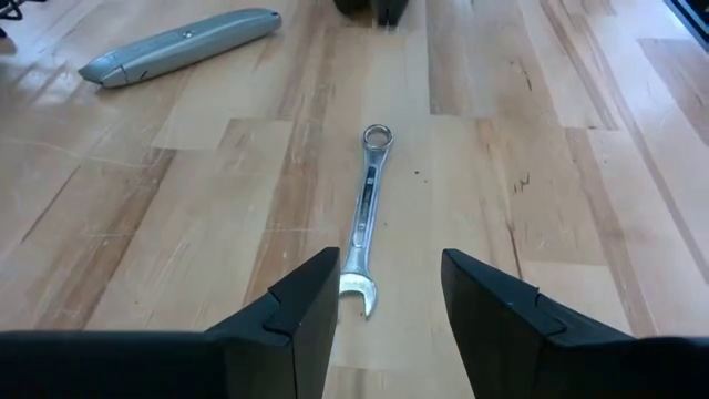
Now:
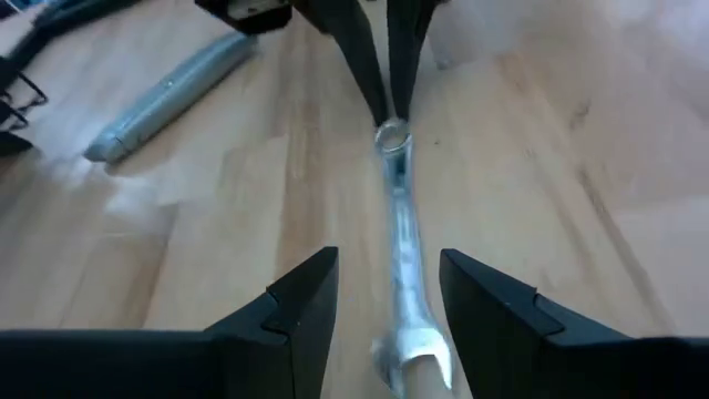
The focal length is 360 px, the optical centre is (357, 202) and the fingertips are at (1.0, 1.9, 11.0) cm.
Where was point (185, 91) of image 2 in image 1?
[204, 46]
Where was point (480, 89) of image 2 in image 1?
[458, 140]
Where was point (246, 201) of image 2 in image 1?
[244, 168]
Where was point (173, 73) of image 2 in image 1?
[196, 25]
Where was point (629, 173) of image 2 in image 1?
[542, 234]
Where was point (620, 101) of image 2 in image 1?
[550, 183]
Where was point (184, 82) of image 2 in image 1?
[205, 37]
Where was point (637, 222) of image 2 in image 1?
[538, 269]
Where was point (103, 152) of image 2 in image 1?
[102, 76]
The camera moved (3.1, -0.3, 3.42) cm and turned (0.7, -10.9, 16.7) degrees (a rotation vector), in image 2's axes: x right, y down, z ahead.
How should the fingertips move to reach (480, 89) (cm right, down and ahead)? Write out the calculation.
Same point in image 1: (458, 140)
Lens distortion: small
Corrected for the turn = (458, 140) rotated by (-0.7, 10.9, -16.7) degrees = (512, 102)
Disparity in x = 512 - 480 = 32 px
Pixels from centre = 512 - 357 = 155 px
Depth = (focal length * move right - pixels from centre * move ahead) / disparity = (360 * 3.1 - 155 * 3.42) / 32 = (1116 - 530.1) / 32 = 585.9 / 32 = 18.3 cm
Right of the camera = (x - centre x) * depth / focal length = (480 - 357) * 18.3 / 360 = 6.3 cm
Down from the camera = (y - centre y) * depth / focal length = (89 - 202) * 18.3 / 360 = -5.7 cm
From the fingertips = (right, down, depth) - fingertips = (6.3, -5.7, 18.3) - (1.0, 1.9, 11.0) = (5.3, -7.6, 7.3) cm
Would closing now pinch that exact spot? no
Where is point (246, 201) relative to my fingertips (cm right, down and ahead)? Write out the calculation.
Same point in image 1: (244, 168)
Lens distortion: small
Corrected for the turn = (244, 168) rotated by (-0.7, 10.9, -16.7) degrees = (311, 197)
Disparity in x = 311 - 246 = 65 px
Pixels from centre = 311 - 357 = -46 px
Depth = (focal length * move right - pixels from centre * move ahead) / disparity = (360 * 3.1 - (-46) * 3.42) / 65 = (1116 - (-157.32)) / 65 = 1273.32 / 65 = 19.6 cm
Right of the camera = (x - centre x) * depth / focal length = (246 - 357) * 19.6 / 360 = -6.0 cm
Down from the camera = (y - centre y) * depth / focal length = (201 - 202) * 19.6 / 360 = -0.1 cm
From the fingertips = (right, down, depth) - fingertips = (-6.0, -0.1, 19.6) - (1.0, 1.9, 11.0) = (-7.0, -2.0, 8.6) cm
Would closing now pinch that exact spot? no
